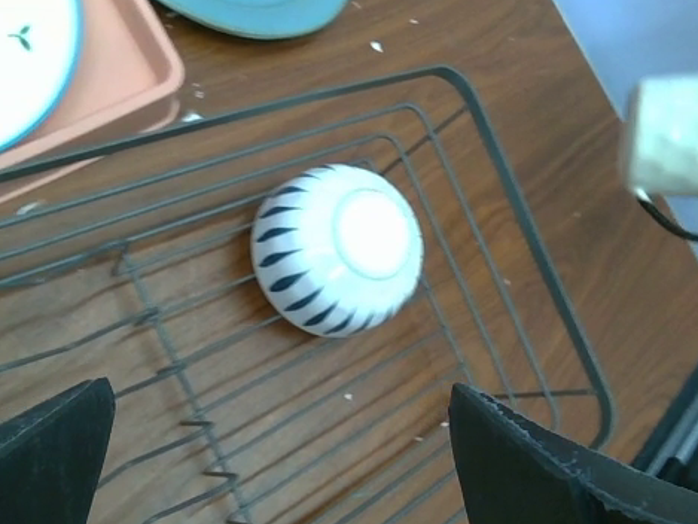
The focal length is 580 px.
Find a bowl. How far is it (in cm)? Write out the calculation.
Location: (335, 234)
Endpoints: (264, 291), (411, 210)
Apparent size = sqrt((411 - 264)^2 + (291 - 210)^2) = 168 px
Physical size ≈ 10.4 cm
Depth = focal length * physical size / apparent size = 580 * 10.4 / 168 = 35.9 cm
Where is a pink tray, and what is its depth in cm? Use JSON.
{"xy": [130, 73], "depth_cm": 35.7}
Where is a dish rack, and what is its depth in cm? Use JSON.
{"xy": [279, 505], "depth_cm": 36.2}
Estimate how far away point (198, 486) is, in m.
0.342
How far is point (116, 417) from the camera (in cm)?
32.9
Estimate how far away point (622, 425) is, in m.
0.528
